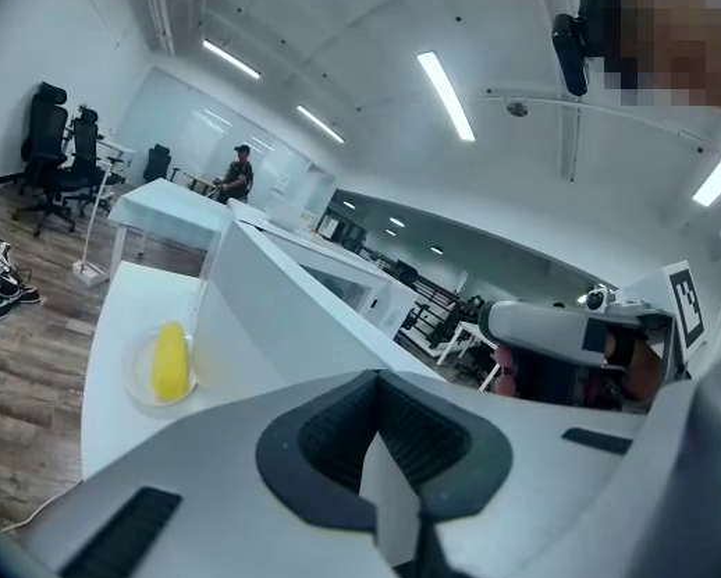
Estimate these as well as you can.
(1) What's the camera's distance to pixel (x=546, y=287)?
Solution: Pixel (x=546, y=287) sits about 138.3 in away.
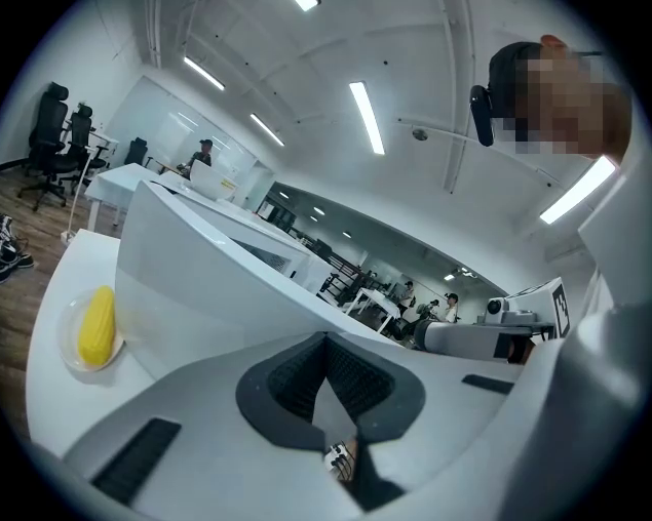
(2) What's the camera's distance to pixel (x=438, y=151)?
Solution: Pixel (x=438, y=151) sits about 81.2 in away.
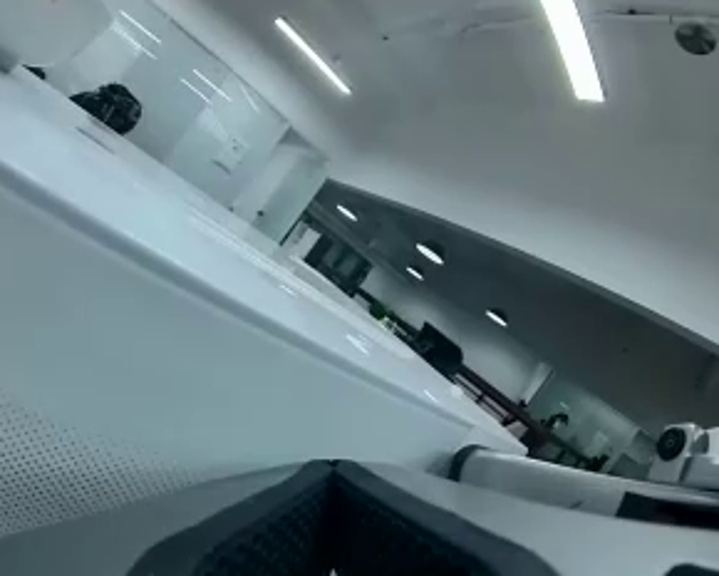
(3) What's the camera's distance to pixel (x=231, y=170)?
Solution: Pixel (x=231, y=170) sits about 193.9 in away.
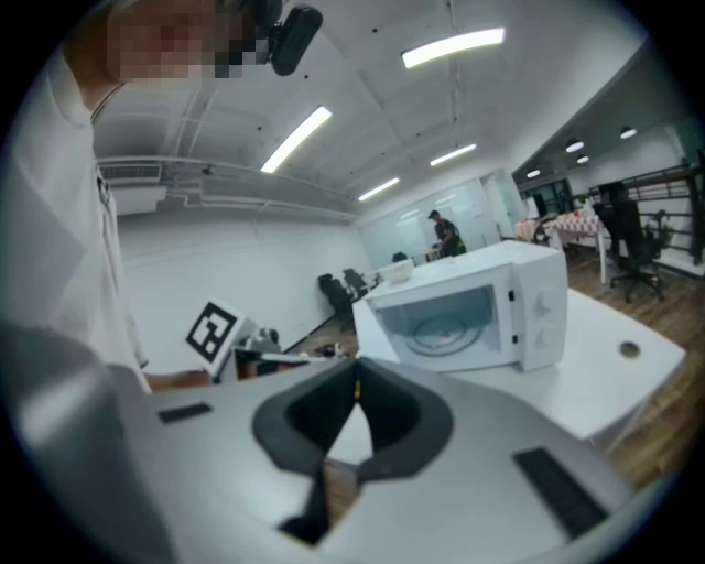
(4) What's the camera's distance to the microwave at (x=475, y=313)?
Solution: The microwave at (x=475, y=313) sits about 18.7 in away.
